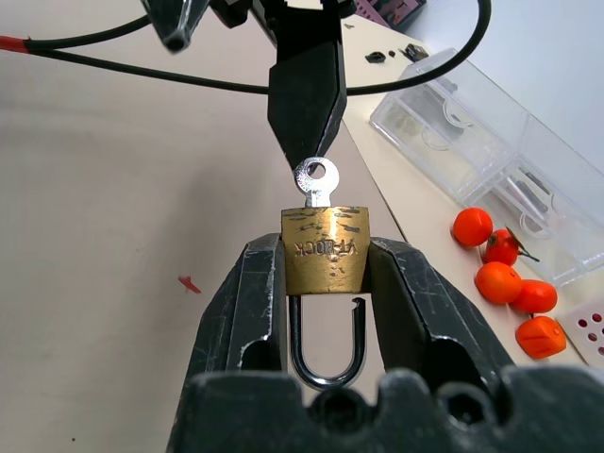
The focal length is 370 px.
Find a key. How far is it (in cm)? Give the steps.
Location: (316, 182)
Opposite edges: (296, 181), (338, 181)
Size in pixels = 338 - 296 = 42 px
Real size ≈ 1.3 cm
Distance from the camera = focal length × real size / size in pixels = 370 × 1.3 / 42 = 11.5 cm
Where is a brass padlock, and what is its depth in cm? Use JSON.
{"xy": [326, 249], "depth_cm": 10.0}
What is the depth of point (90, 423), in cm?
16.5
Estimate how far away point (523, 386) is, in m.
0.055
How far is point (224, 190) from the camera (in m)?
0.286
